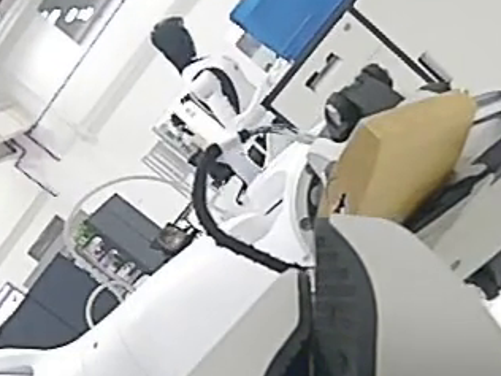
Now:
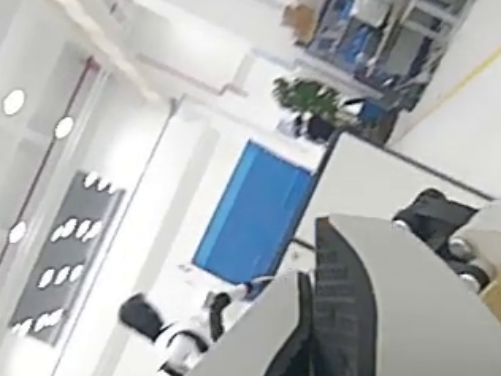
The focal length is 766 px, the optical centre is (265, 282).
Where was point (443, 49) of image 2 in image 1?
out of view
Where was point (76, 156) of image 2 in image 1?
out of view
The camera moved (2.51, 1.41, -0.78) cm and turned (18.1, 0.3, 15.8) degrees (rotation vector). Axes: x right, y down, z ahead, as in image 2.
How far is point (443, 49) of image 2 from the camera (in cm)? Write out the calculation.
Same point in image 1: out of view, so can't triangulate
Depth by eye ≈ 588.8 cm
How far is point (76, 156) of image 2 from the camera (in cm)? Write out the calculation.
Same point in image 1: out of view, so can't triangulate
Depth by eye ≈ 654.5 cm
